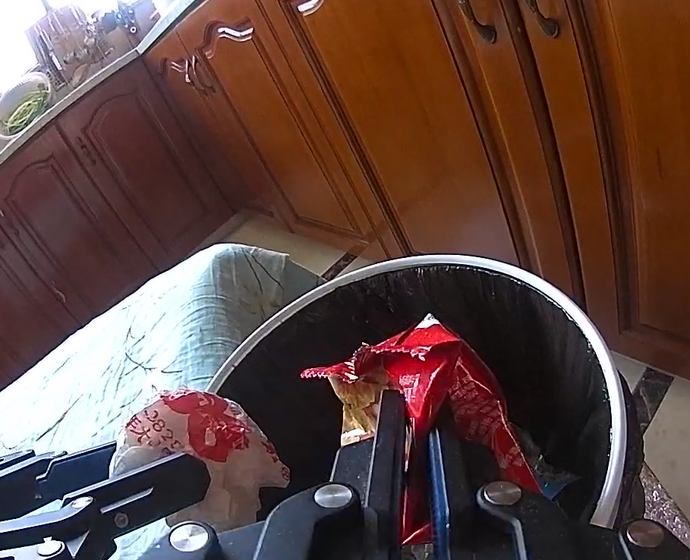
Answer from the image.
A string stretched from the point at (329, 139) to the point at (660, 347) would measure 638 millimetres.
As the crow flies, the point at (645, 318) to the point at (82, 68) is 1936 millimetres.
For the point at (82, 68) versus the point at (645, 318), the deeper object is the point at (82, 68).
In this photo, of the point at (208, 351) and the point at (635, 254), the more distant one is the point at (635, 254).
